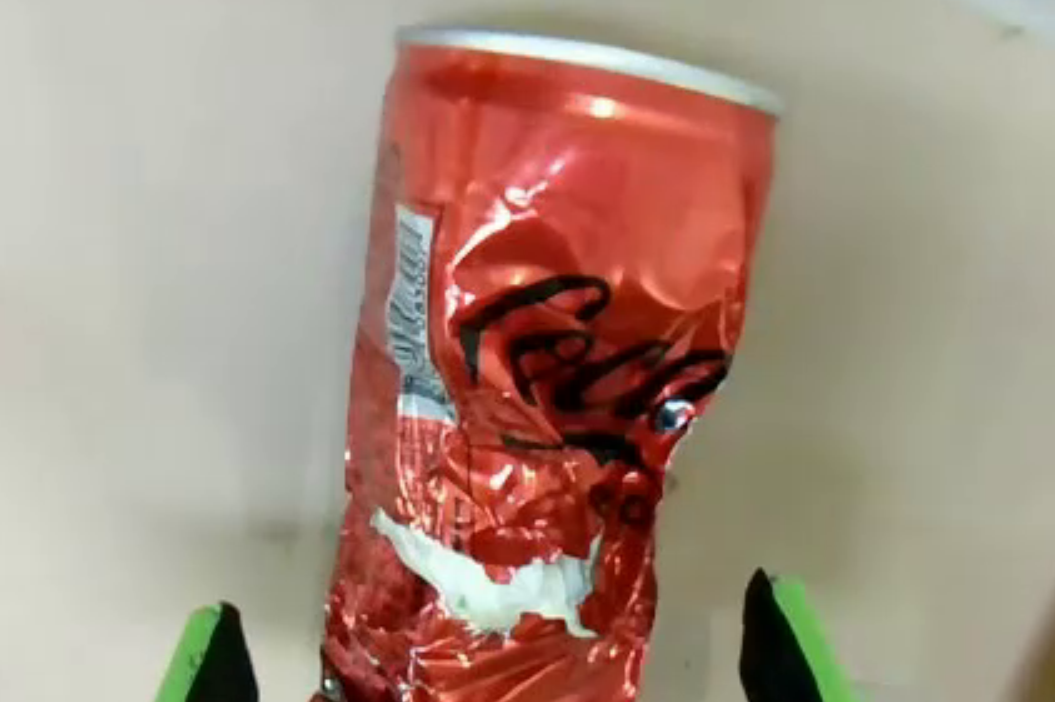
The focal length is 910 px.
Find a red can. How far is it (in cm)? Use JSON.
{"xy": [541, 460], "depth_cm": 10.7}
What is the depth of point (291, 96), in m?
0.138
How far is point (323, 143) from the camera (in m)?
0.141
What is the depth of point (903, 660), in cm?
16.7
